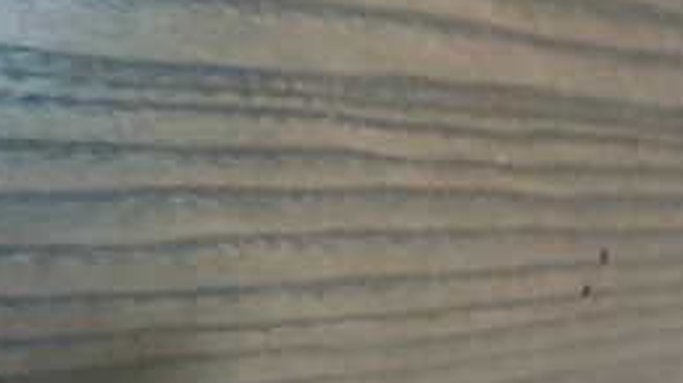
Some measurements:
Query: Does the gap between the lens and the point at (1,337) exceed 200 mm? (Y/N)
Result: N
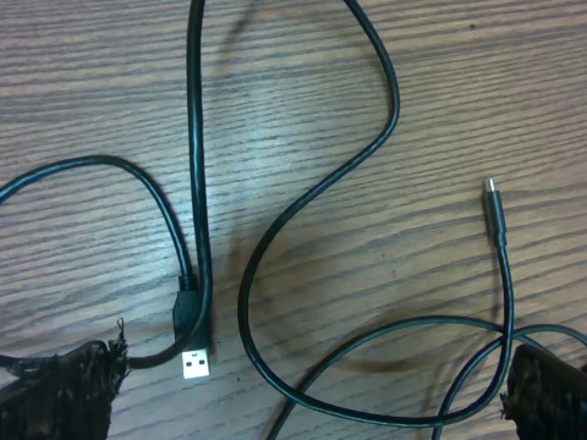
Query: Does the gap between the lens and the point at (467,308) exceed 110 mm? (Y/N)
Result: Y
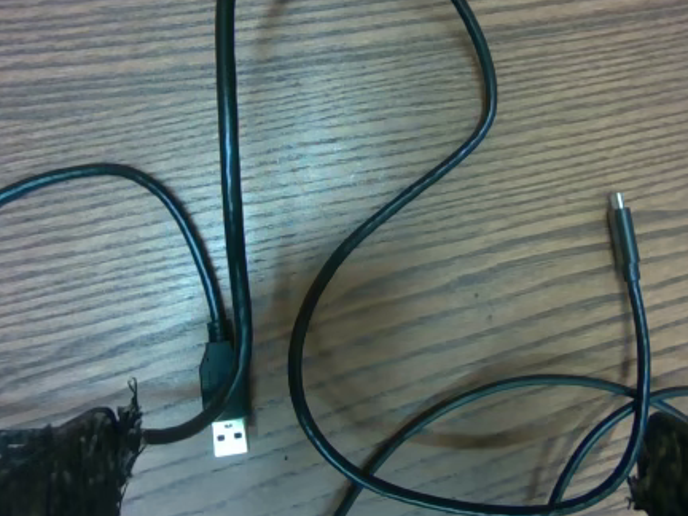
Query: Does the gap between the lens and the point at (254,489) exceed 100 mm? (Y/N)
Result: Y
